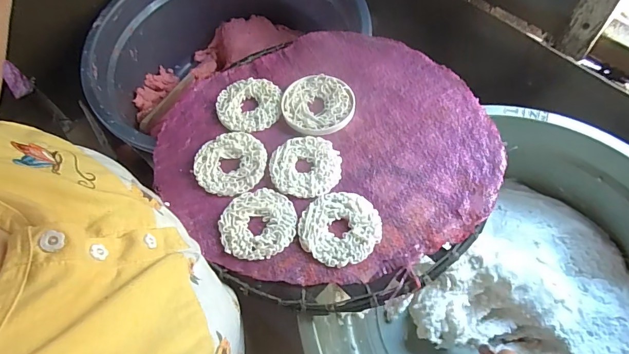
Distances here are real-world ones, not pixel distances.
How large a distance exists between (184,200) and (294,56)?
240mm

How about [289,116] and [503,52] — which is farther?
[503,52]

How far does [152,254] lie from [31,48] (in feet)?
1.67

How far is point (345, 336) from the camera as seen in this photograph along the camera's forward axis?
0.51 m

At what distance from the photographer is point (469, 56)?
0.60 m

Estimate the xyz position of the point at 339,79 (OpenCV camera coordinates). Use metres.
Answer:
(0.031, -0.122, 0.488)

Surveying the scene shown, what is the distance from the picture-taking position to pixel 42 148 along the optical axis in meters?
0.29

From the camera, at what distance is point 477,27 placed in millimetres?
577

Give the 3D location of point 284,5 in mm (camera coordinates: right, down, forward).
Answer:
(-55, -312, 712)

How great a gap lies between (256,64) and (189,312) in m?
0.34

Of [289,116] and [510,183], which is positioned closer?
[289,116]

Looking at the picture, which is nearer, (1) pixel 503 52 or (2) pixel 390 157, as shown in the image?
(2) pixel 390 157

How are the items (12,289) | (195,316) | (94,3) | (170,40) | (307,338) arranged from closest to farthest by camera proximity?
(12,289) → (195,316) → (307,338) → (94,3) → (170,40)

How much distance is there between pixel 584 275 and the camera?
482 millimetres

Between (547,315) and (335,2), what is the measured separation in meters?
0.54

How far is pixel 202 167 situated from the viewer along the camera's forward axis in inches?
17.50

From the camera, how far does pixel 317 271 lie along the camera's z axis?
0.38m

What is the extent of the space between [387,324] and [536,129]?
1.015 feet

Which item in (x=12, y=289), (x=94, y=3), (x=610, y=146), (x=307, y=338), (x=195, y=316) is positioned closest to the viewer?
(x=12, y=289)

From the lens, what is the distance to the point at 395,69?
49.5 cm

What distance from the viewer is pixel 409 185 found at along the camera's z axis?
418 millimetres

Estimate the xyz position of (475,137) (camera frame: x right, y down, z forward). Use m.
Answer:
(0.177, -0.043, 0.430)

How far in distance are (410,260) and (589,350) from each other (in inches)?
10.01
